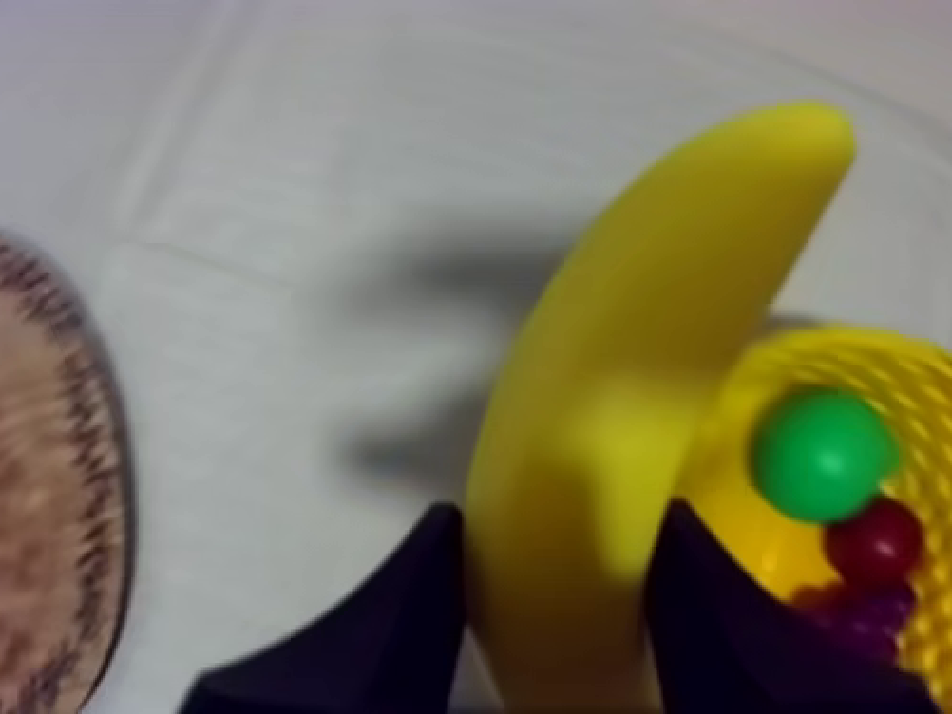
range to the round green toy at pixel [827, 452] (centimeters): 30
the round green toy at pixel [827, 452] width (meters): 0.06
